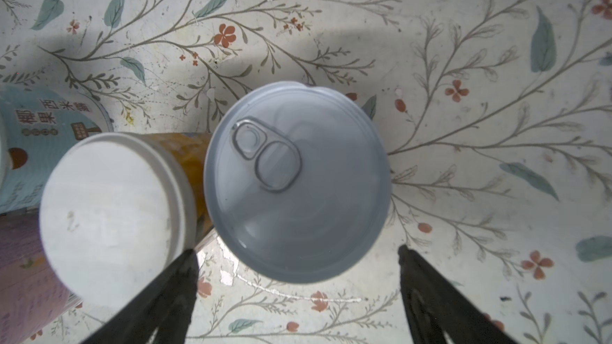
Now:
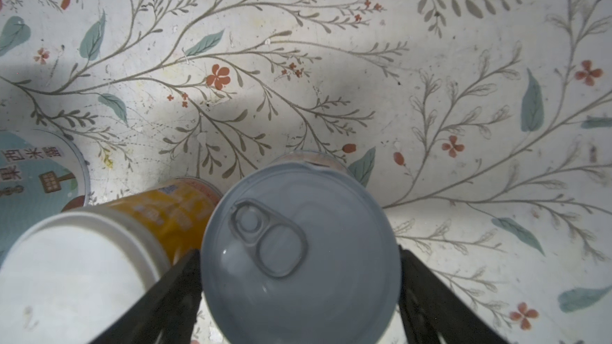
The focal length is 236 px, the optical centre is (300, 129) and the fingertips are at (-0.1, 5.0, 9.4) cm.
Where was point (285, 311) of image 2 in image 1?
[282, 222]
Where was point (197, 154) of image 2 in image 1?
[207, 109]
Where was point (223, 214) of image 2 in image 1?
[225, 134]
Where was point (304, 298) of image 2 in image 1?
[299, 210]
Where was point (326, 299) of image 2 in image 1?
[319, 211]
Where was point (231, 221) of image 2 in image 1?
[232, 140]
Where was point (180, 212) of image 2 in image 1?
[199, 150]
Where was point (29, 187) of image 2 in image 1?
[62, 132]
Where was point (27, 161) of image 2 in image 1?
[60, 110]
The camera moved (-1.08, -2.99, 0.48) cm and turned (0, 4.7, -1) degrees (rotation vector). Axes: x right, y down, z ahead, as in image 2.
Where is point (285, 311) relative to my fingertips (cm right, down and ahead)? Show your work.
Match in image 1: (282, 222)
Lens distortion: small
Without the rotation = (282, 222) rotated by (0, -4.7, 1) degrees = (261, 222)
Parallax in y = 222 - 311 = -89 px
Pixels from centre = 222 - 129 = 93 px
Depth = (focal length × move down - pixels from centre × move ahead) / parallax = (236 × (-2.99) - 93 × 0.48) / (-89) = (-705.64 - 44.64) / (-89) = -750.28 / (-89) = 8.4 cm
Right of the camera ≈ -0.5 cm
Down from the camera ≈ 6.1 cm
From the fingertips = (right, down, depth) - fingertips = (-0.5, 6.1, 8.4) - (-0.1, 5.0, 9.4) = (-0.4, 1.1, -1.0) cm
Is that point where the fingertips would close? yes
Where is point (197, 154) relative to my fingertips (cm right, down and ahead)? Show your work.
Match in image 1: (207, 109)
Lens distortion: small
Without the rotation = (207, 109) rotated by (0, -4.7, 1) degrees = (184, 106)
Parallax in y = 106 - 154 = -48 px
Pixels from centre = 106 - 129 = -23 px
Depth = (focal length × move down - pixels from centre × move ahead) / parallax = (236 × (-2.99) - (-23) × 0.48) / (-48) = (-705.64 - (-11.04)) / (-48) = -694.6 / (-48) = 14.5 cm
Right of the camera = (x - centre x) × depth / focal length = (197 - 300) × 14.5 / 236 = -6.3 cm
Down from the camera = (y - centre y) × depth / focal length = (154 - 129) × 14.5 / 236 = 1.5 cm
From the fingertips = (right, down, depth) - fingertips = (-6.3, 1.5, 14.5) - (-0.1, 5.0, 9.4) = (-6.2, -3.5, 5.1) cm
Is that point where the fingertips would close? no
